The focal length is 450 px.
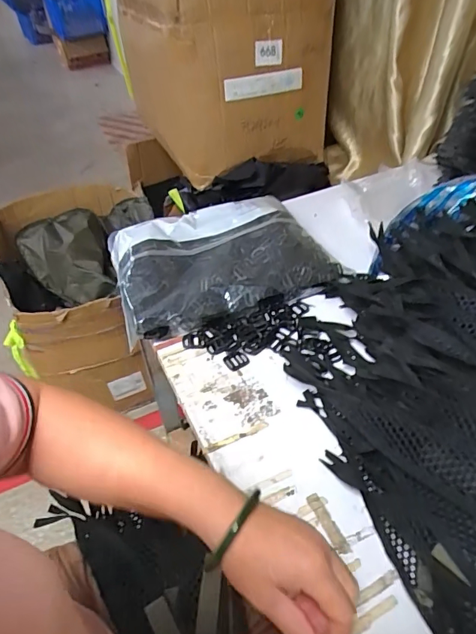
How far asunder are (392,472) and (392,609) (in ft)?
0.41

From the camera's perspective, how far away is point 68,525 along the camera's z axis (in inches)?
21.58

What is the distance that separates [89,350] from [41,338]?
0.412 feet

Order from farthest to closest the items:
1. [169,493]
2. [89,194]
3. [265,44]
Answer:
[89,194] > [265,44] > [169,493]

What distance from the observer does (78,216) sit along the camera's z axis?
4.152ft

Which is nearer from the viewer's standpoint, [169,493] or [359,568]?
[169,493]

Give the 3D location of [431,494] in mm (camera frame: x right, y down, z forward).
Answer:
(185, 169, 425)

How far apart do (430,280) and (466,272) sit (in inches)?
1.69

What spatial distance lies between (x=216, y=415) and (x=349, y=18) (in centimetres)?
111.2

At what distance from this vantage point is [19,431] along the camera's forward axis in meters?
0.35

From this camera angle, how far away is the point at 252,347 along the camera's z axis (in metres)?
0.66

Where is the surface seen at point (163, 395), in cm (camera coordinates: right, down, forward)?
(-17.7, 18.7, 106.9)

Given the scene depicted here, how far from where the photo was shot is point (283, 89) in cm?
108.2

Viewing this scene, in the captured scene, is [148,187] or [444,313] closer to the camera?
[444,313]

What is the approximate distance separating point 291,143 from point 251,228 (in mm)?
548

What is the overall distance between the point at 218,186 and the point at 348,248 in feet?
1.38

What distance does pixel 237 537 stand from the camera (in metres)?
0.33

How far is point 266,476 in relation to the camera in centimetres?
52.5

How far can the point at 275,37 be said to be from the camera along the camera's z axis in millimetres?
1028

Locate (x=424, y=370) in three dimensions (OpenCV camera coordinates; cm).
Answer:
(20.7, 6.0, 49.6)

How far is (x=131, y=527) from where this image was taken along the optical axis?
1.761 ft

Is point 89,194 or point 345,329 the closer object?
point 345,329

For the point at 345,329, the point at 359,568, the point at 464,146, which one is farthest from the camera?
the point at 464,146
